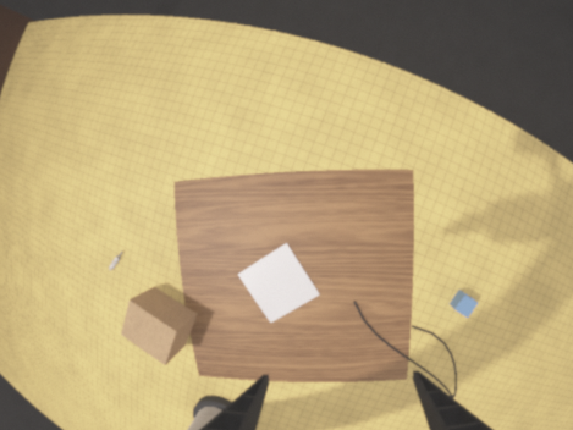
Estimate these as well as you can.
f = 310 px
Looking through the camera, the plug at pixel (115, 260) is about 0.464 m away.
The distance from the camera to the block at pixel (463, 303) is 0.357 m.
Measured in 3D, the distance from the box at pixel (158, 324) to the tile at pixel (279, 284) is 0.180 m.
A string stretched from the block at pixel (463, 303) to the plug at pixel (115, 260) would measure 0.537 m.
The distance between the lens and the spot at (347, 386) is 0.417 m.
The actual distance between the spot at (282, 309) and the spot at (47, 87) is close to 0.659 m.
The tile at pixel (279, 284) lies at roughly 0.423 m from the camera.
The distance of the spot at (258, 54) from the spot at (292, 104) is about 0.098 m.
